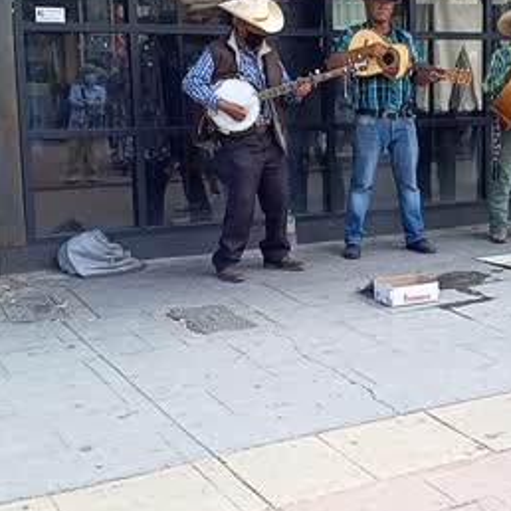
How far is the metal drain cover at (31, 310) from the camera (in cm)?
630.5
